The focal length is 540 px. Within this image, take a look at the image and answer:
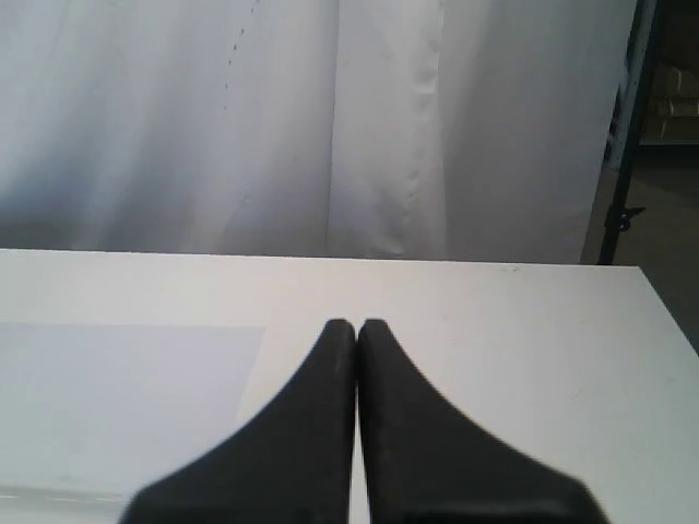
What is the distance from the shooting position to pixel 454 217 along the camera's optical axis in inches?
34.62

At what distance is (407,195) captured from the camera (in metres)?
0.803

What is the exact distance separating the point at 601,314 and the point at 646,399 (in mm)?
122

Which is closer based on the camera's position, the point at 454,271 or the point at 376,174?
the point at 454,271

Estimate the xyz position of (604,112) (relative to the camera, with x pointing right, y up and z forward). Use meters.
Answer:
(0.417, 0.207, 0.884)

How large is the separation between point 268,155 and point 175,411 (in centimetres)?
43.5

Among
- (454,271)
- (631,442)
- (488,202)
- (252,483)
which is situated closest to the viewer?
(252,483)

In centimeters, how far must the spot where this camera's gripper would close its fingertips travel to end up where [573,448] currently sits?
38.3

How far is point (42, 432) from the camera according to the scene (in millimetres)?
447

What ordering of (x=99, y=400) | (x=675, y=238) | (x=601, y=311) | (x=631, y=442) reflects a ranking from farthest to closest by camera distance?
(x=675, y=238), (x=601, y=311), (x=99, y=400), (x=631, y=442)

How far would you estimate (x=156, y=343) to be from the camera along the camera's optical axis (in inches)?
21.46

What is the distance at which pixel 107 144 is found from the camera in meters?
0.819

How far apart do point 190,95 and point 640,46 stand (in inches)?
27.96

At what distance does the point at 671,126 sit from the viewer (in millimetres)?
3165

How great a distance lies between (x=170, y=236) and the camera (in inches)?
34.63

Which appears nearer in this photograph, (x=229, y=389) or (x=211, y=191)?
(x=229, y=389)

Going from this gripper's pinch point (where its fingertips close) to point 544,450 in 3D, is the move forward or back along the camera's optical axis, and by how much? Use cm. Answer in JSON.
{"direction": "forward", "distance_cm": 31.1}

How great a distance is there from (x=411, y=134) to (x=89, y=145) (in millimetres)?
484

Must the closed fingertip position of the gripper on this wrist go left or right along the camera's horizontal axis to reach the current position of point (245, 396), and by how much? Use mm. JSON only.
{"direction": "left", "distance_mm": 93}

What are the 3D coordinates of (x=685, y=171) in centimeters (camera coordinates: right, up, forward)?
(193.5, 39.1, 312.3)

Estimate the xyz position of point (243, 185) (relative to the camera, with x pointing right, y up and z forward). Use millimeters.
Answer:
(-162, 84, 826)

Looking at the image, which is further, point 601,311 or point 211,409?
point 601,311

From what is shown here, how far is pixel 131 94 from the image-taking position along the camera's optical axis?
2.577 ft

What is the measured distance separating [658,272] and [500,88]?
5.696 ft

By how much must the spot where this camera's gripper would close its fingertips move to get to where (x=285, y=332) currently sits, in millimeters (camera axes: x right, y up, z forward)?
(-67, -63, 440)

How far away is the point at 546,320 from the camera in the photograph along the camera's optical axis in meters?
0.578

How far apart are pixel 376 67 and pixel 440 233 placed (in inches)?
10.84
